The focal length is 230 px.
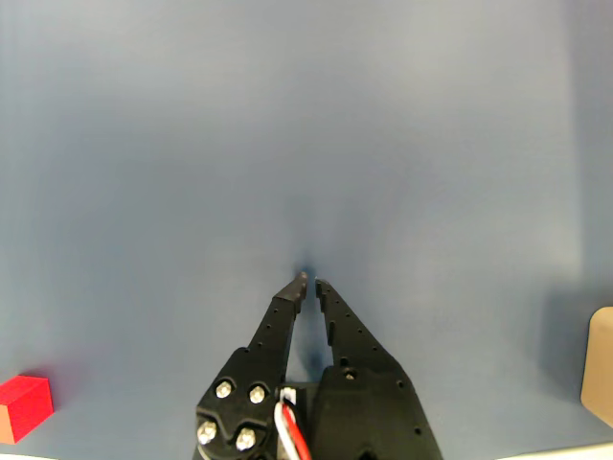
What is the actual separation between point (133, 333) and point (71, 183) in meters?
0.119

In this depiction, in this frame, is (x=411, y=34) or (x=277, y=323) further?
(x=411, y=34)

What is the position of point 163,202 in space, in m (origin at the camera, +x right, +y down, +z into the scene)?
(-0.096, -0.019, 0.166)

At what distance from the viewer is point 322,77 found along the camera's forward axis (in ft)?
0.531

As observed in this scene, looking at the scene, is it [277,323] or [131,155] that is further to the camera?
[131,155]

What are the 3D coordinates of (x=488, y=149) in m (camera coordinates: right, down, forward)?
(0.126, -0.054, 0.155)

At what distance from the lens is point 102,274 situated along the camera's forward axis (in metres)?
0.170

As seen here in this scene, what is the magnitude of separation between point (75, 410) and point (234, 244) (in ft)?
0.568

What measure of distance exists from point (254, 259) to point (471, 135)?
16.9 centimetres

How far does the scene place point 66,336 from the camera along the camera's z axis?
171 mm

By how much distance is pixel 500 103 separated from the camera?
15.5 centimetres

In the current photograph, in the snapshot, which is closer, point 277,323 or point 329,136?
point 277,323

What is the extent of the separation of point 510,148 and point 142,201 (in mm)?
254

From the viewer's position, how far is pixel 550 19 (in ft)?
0.500

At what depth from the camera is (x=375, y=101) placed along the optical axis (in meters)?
0.160

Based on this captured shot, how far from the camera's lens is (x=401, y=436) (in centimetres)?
6.6

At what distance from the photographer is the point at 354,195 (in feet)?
0.524

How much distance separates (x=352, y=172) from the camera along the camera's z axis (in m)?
0.160

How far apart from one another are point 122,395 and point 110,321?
54 mm

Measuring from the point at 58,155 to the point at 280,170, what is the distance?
6.54 inches

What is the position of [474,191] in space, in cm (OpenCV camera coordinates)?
(11.6, -2.6, 15.6)
